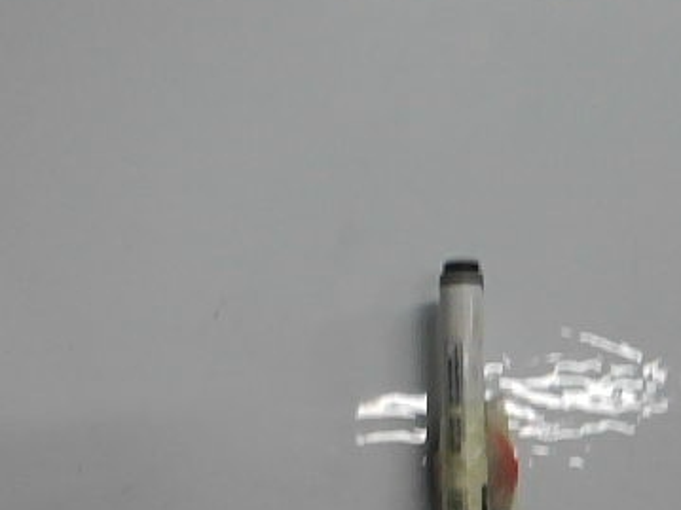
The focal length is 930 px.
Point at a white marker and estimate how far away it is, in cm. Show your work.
Pixel: (461, 285)
Edge pixels: (437, 459), (486, 458)
Size in the image = sqrt((486 - 437)^2 + (459 - 458)^2) = 49 px
Actual size: about 1.6 cm
Distance = focal length * actual size / size in the image = 930 * 1.6 / 49 = 30.4 cm
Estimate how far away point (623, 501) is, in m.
0.336
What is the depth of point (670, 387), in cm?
34.0
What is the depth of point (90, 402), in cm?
33.9
